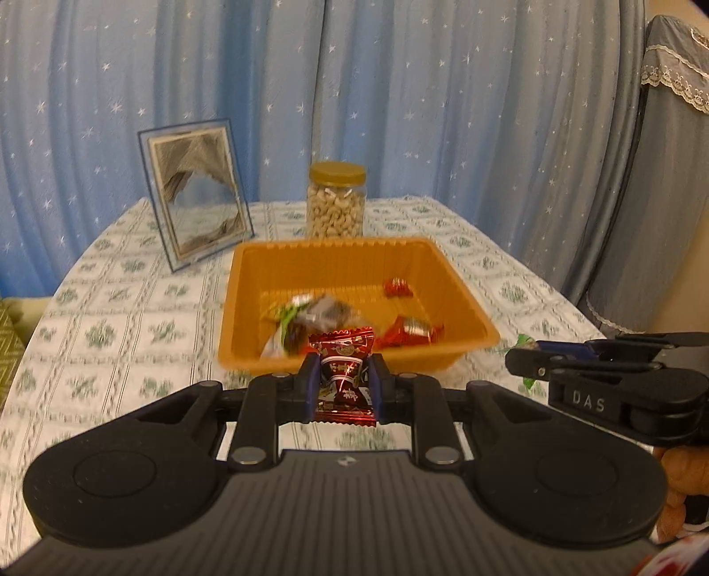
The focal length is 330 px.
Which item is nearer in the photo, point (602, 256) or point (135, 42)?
point (135, 42)

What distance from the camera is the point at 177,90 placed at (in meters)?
0.591

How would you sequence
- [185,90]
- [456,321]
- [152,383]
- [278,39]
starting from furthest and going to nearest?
[185,90]
[278,39]
[456,321]
[152,383]

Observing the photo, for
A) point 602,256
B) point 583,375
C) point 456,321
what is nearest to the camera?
point 583,375

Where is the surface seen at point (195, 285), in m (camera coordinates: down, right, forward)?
(0.006, -0.216, 0.442)

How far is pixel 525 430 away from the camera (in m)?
0.063

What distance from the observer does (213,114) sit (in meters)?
0.659

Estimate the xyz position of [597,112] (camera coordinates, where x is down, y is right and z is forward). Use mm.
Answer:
(-636, 955, 852)

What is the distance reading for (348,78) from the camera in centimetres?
68.7

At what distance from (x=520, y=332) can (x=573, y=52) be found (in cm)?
106.2

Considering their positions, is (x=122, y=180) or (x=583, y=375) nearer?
(x=583, y=375)

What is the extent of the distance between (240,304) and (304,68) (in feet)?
1.829

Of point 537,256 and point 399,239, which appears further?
point 537,256

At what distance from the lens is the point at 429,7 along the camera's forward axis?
58.7 centimetres

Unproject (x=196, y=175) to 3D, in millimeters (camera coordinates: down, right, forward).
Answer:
(-164, -231, 458)

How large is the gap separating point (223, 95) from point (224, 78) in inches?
1.72

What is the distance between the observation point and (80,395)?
0.844ft

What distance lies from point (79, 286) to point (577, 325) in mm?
792

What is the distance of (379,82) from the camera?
0.721m

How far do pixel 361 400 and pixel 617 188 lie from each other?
1400 mm

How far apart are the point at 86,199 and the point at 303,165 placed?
588 mm

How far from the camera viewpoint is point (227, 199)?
1.687 feet

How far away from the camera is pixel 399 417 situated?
9.4 centimetres
